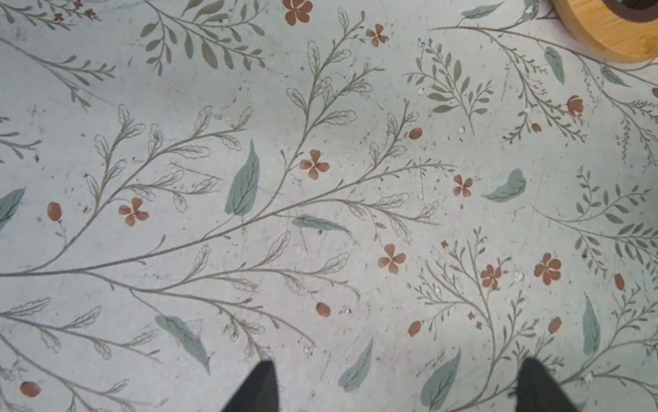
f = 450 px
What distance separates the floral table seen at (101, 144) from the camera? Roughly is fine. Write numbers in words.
twenty-three centimetres

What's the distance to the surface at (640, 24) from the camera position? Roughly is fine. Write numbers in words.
twenty-three centimetres

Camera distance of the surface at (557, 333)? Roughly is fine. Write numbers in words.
twenty-six centimetres

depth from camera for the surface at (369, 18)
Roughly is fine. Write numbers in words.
twenty-four centimetres

